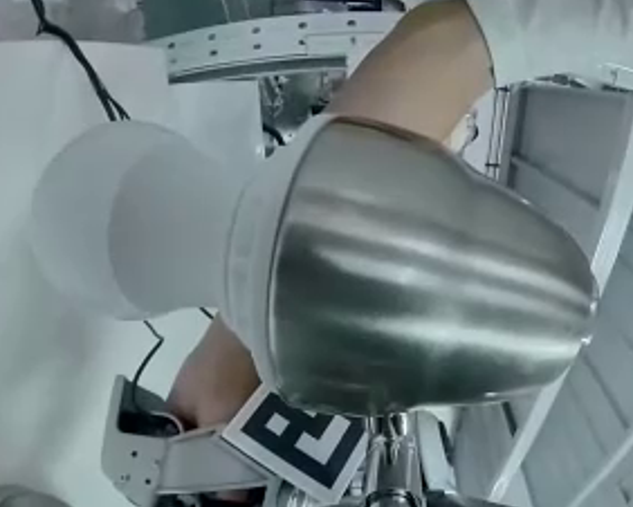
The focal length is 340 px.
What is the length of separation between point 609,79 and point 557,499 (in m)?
1.622

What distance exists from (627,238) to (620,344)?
35.8 cm

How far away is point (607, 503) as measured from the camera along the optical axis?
1419 mm

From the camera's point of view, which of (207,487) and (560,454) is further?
(560,454)

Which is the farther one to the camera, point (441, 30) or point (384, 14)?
point (384, 14)

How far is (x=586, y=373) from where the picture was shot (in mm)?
958

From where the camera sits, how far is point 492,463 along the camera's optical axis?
88.6 cm

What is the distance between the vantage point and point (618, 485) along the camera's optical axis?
4.809 feet

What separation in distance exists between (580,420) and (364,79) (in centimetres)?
144.9

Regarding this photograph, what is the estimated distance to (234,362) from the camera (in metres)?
0.182

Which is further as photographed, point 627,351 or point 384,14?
point 627,351

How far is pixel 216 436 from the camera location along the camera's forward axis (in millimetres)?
145

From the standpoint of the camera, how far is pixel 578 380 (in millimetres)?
1008

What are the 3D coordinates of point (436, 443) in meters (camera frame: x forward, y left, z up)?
(0.950, -0.381, -0.626)

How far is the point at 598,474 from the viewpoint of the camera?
2.508 ft

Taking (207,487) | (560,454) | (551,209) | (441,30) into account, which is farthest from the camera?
(560,454)

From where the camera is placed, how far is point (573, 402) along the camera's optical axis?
1.014 m

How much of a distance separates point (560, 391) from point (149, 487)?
5.188ft

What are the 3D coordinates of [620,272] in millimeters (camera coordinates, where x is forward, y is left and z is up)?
(834, -984, -16)

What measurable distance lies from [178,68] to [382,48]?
1.269ft

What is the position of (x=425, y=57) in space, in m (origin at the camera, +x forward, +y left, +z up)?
(0.181, -0.056, 0.115)

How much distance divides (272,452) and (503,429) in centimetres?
102.1

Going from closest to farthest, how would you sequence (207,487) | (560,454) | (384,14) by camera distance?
(207,487), (384,14), (560,454)
